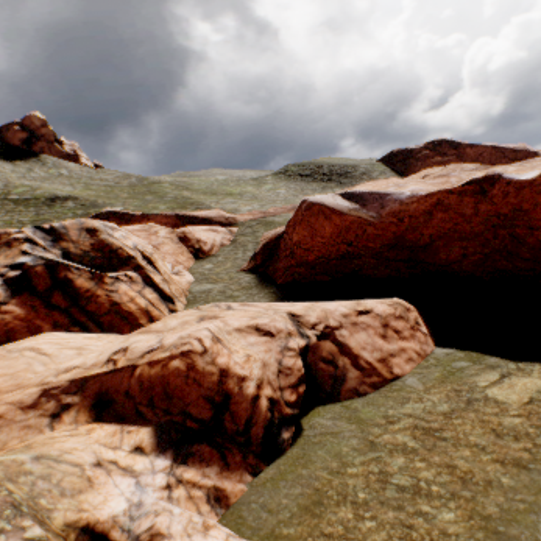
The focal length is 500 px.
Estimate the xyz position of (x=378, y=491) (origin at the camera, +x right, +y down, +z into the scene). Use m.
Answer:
(3.10, 6.35, 13.73)

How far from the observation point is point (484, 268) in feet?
97.3

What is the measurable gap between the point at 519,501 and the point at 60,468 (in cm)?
1187

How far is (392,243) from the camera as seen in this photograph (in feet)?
99.0

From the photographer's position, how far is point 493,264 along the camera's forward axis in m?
29.4

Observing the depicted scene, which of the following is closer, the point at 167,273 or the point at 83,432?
the point at 83,432

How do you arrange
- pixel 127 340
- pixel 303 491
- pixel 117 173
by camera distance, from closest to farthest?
1. pixel 303 491
2. pixel 127 340
3. pixel 117 173

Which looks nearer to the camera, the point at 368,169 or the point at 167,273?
the point at 167,273

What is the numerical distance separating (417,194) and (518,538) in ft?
65.7

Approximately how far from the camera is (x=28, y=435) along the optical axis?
15312 millimetres

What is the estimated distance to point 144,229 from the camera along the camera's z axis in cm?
4022

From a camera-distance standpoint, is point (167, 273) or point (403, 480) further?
point (167, 273)

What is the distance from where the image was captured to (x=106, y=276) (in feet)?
85.9

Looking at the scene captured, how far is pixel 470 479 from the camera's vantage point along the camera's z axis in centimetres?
1394

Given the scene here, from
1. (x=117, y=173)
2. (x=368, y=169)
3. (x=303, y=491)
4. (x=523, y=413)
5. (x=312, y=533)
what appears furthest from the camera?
(x=117, y=173)

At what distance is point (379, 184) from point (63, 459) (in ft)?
82.9

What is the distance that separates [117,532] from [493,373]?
15.3 metres

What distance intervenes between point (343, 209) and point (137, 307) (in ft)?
42.9

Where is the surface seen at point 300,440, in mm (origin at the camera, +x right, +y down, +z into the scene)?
(1028, 5623, 16203)

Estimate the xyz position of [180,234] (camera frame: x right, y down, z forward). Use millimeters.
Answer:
(-6943, -2759, 40936)

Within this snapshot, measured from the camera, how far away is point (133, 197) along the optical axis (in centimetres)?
6356

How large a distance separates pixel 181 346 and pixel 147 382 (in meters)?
1.50

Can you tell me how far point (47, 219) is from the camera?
177 feet
